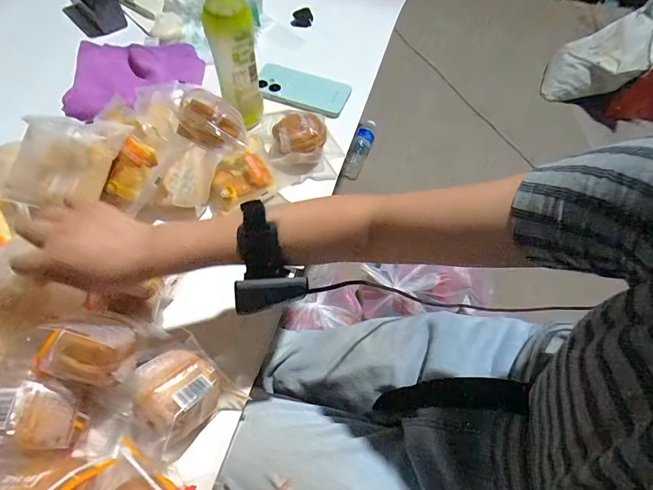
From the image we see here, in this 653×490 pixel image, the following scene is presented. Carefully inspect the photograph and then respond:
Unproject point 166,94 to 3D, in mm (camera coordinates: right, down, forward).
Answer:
(-240, -225, 562)

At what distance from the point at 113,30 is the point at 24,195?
470 millimetres

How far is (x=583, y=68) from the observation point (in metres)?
1.348

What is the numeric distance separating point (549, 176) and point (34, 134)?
510mm

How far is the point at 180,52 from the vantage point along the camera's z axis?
25.02 inches

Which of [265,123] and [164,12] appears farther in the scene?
[164,12]

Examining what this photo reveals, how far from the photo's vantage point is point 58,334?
13.68 inches

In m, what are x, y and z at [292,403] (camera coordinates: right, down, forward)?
(-0.041, 0.188, 0.446)

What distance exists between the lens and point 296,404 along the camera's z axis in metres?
0.447

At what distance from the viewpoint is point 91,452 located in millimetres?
375

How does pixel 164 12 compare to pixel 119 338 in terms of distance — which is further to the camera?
pixel 164 12

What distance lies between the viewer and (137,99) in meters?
0.559

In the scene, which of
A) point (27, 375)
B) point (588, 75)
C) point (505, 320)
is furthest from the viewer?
point (588, 75)

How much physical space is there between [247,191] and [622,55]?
1.527 meters

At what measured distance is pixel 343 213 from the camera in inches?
13.74

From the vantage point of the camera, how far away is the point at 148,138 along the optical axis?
18.92 inches

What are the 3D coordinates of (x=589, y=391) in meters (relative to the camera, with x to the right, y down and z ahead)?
(0.172, 0.096, 0.246)

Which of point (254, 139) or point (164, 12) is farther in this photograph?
point (164, 12)

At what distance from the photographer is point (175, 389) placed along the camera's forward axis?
358mm

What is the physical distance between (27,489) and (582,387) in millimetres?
432

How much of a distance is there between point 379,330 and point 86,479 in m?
0.369

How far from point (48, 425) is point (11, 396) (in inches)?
1.66

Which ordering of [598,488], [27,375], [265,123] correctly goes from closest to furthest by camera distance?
[598,488], [27,375], [265,123]
